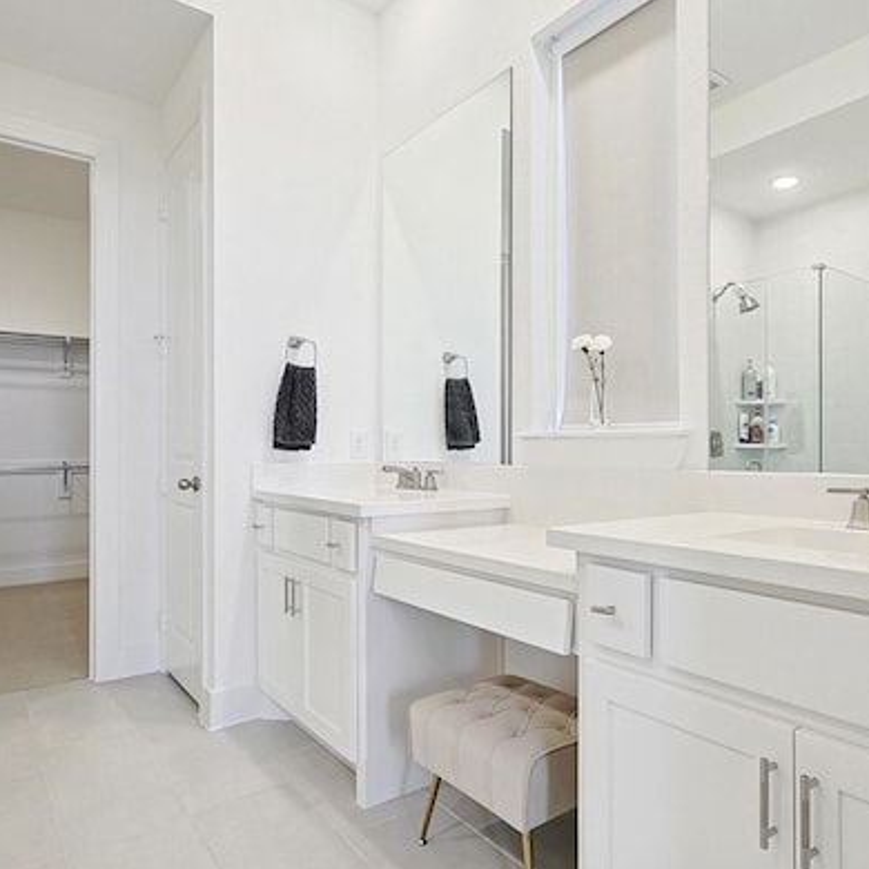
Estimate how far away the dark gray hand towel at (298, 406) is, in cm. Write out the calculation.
Endpoints: (296, 364), (294, 450)
True span ≈ 33.2 cm
Apparent span = sqrt((296 - 294)^2 + (450 - 364)^2) = 86 px
Focal length ≈ 700 px
Depth = focal length * true span / apparent span = 700 * 33.2 / 86 = 270.2 cm
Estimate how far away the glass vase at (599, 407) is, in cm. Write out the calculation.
Endpoints: (597, 383), (599, 427)
True span ≈ 13.2 cm
Apparent span = sqrt((599 - 597)^2 + (427 - 383)^2) = 44 px
Depth = focal length * true span / apparent span = 700 * 13.2 / 44 = 210.0 cm
